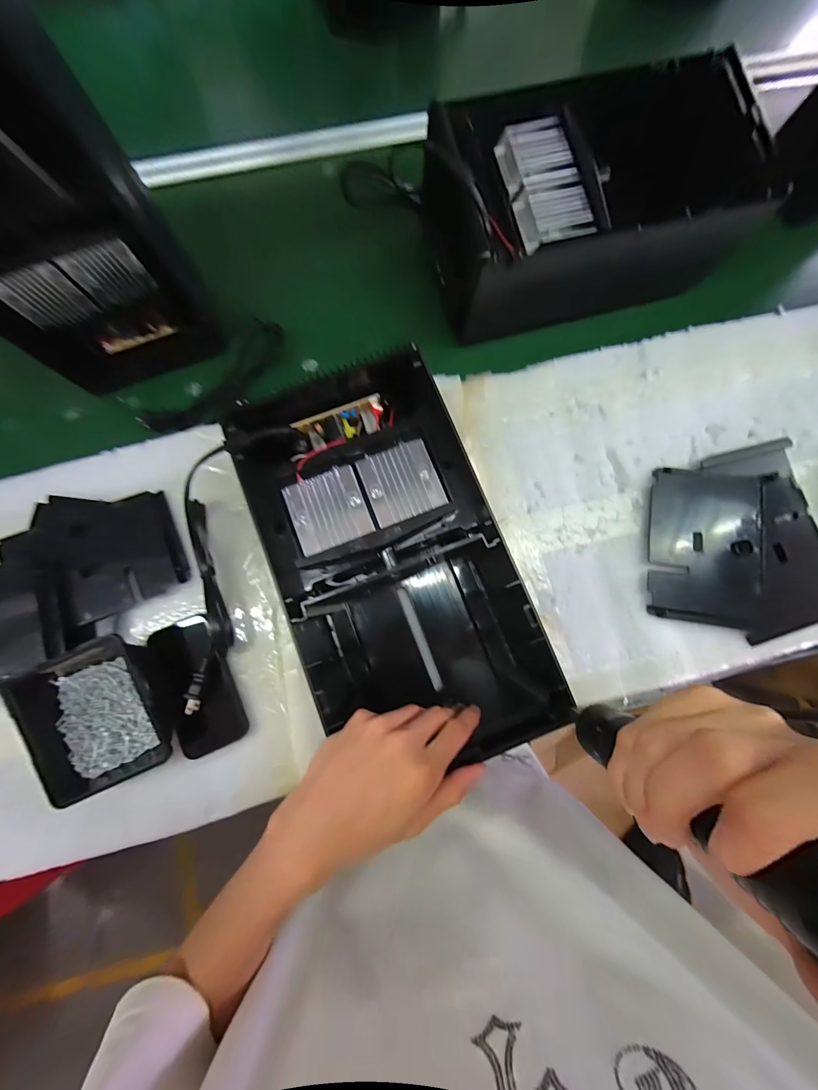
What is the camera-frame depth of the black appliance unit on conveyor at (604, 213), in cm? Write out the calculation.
Edge pixels: (425, 232), (775, 155)
True size parallel to the image plane ≈ 43.0 cm
Size in pixels = √((775 - 425)² + (232 - 155)²) = 358 px
Focal length ≈ 360 px
Depth = focal length · true size / size in pixels = 360 · 43.0 / 358 = 43.2 cm
